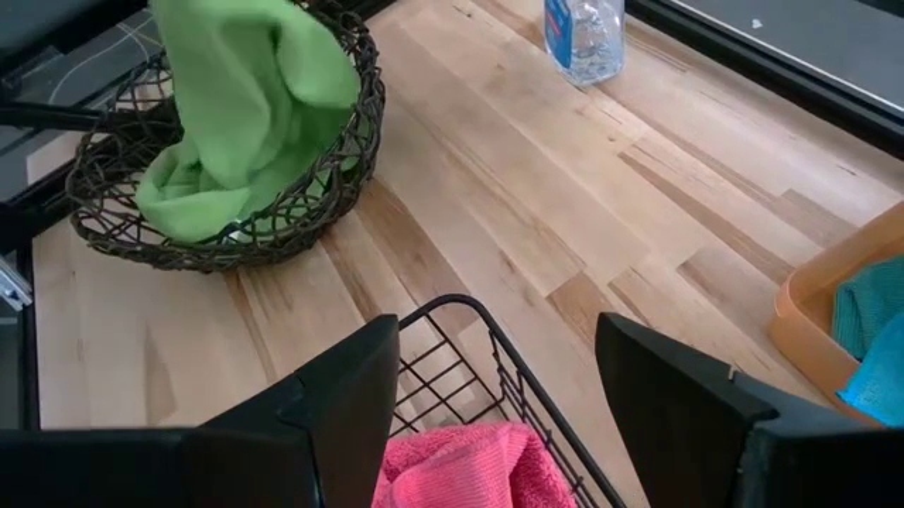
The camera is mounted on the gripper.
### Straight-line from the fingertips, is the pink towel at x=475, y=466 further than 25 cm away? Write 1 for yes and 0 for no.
0

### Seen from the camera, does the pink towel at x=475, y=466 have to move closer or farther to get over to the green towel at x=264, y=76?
farther

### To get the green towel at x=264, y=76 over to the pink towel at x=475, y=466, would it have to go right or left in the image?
right

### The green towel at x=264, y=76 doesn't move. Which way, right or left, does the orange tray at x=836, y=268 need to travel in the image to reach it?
left

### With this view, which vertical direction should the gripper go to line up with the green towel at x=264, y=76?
up

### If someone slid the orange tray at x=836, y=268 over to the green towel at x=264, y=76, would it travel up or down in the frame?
up

